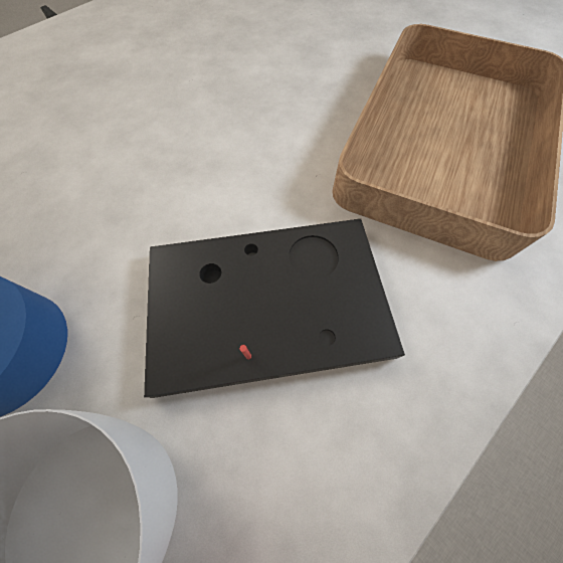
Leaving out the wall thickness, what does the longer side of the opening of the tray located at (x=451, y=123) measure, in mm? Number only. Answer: 299
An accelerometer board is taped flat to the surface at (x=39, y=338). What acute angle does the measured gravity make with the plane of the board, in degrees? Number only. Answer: 0
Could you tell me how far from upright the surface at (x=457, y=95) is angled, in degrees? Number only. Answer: 90
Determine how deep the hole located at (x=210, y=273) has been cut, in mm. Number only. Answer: 15
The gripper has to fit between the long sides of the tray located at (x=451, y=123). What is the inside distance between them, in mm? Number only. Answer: 200
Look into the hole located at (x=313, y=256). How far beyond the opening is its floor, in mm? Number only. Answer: 3
